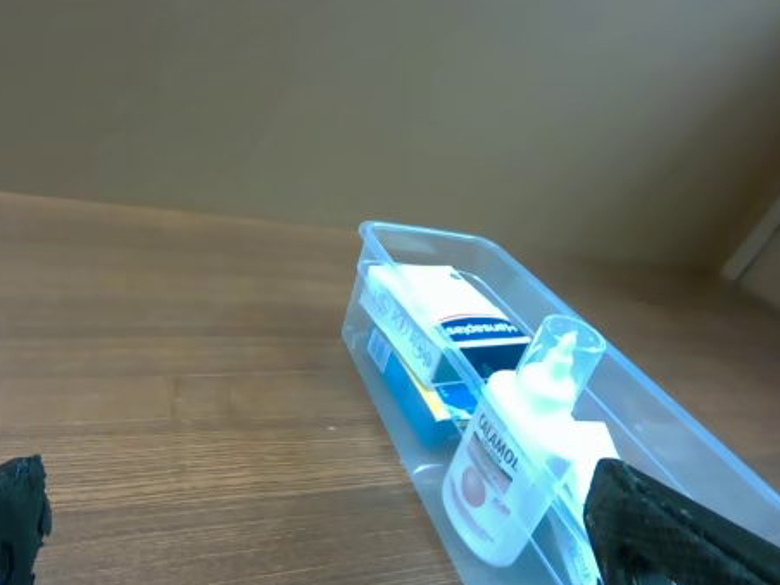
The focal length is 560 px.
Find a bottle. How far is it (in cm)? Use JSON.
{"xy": [509, 466], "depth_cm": 27.0}
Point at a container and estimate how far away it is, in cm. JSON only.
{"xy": [666, 444], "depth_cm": 31.7}
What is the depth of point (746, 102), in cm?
75.6
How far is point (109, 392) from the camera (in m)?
0.350
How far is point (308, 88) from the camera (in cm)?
57.0
